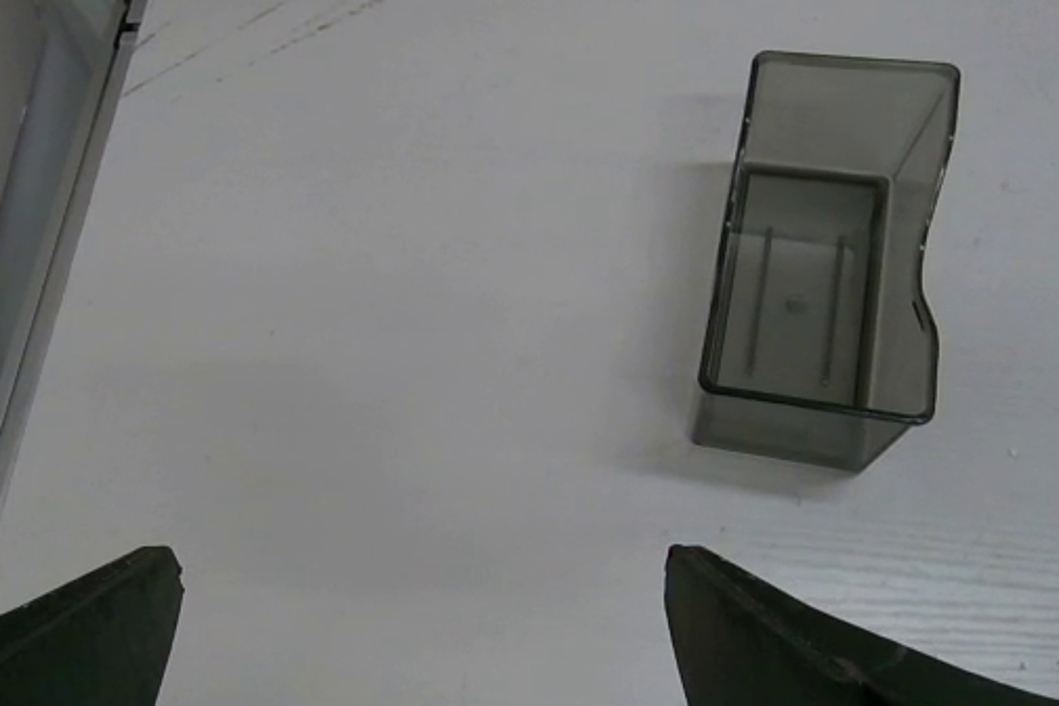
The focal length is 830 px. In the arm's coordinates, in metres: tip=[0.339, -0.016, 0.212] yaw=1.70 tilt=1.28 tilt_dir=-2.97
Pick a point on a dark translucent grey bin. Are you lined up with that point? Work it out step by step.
Dark translucent grey bin: at (822, 347)
Where the gripper would land if lowered straight down: (507, 700)
Offset right in the image ≈ 0.145 m
Offset up in the image ≈ 0.147 m
Image right, in the arm's axes = (cos(yaw), sin(yaw)) = (cos(1.70), sin(1.70)) = (-0.129, 0.992)
Image up, in the arm's axes = (-sin(yaw), cos(yaw)) = (-0.992, -0.129)
Move = offset right × image right + offset up × image up = 0.145 × (-0.129, 0.992) + 0.147 × (-0.992, -0.129) = (-0.165, 0.125) m
Goal = tip + move = (0.339, -0.016) + (-0.165, 0.125) = (0.174, 0.109) m
Distance to move = √((-0.165)² + 0.125²) = 0.207 m
Lined up (within 0.02 m)? 0.207 ≥ 0.02, so no
